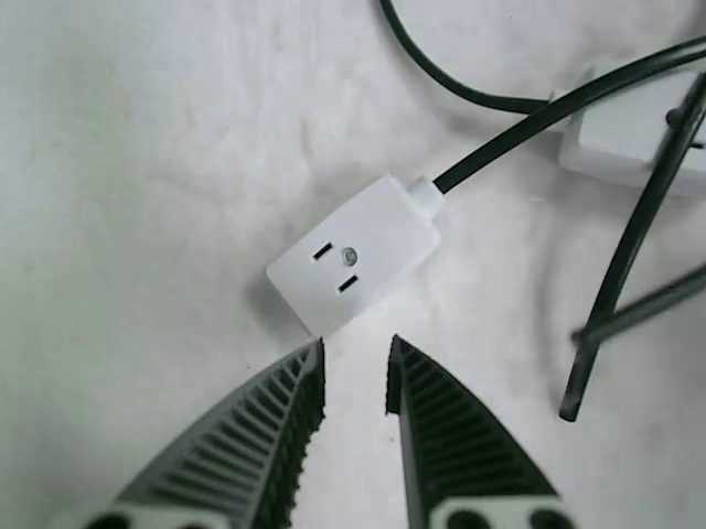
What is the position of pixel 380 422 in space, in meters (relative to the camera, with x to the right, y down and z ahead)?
(0.011, 0.049, 0.149)

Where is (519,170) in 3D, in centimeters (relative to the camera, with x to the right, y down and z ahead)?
(4.9, -2.5, 14.0)

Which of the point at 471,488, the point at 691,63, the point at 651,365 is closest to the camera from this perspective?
the point at 471,488

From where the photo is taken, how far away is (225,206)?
150 millimetres

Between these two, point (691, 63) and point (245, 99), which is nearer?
point (691, 63)

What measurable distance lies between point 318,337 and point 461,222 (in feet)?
0.17

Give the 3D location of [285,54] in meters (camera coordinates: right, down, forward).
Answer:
(-0.017, -0.059, 0.145)

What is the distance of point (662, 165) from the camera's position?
11.8 centimetres

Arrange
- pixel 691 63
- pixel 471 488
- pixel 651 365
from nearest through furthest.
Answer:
pixel 471 488 < pixel 691 63 < pixel 651 365

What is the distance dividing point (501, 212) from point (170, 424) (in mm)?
118

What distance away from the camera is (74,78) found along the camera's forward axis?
151 mm

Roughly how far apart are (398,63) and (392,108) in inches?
0.49

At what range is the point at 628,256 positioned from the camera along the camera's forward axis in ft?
0.39

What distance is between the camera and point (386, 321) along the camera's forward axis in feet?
0.48

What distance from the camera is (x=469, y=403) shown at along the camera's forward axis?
3.88 inches

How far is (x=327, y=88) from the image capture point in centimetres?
14.4

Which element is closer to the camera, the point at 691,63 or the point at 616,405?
the point at 691,63

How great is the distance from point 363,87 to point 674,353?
11.4cm

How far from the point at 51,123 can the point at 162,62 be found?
40 mm

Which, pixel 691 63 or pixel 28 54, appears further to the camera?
pixel 28 54

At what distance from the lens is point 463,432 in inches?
3.59

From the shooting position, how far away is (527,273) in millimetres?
142

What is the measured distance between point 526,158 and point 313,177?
60mm
